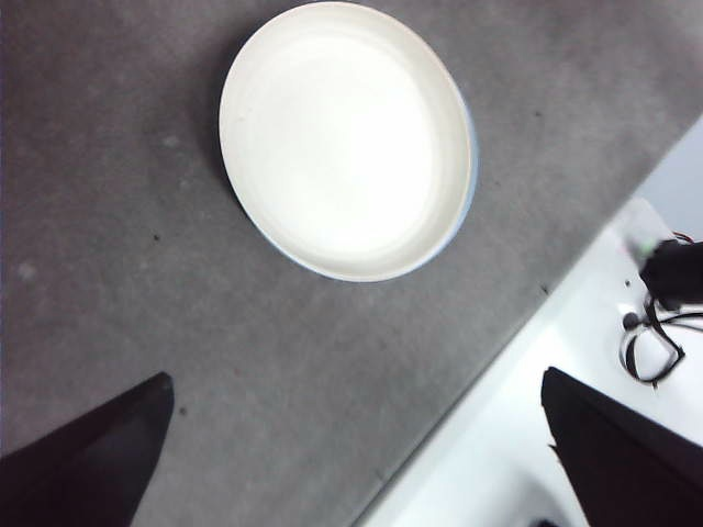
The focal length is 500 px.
- Which side would I find the white plate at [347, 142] on relative to my fingers, left or right?
= left
- Is the white plate still farther away than 0.4 meters along the line the tool tip is pointing? True or false?
= false
- The white plate - up or down from the gripper's centerline in the wrist image?
= up
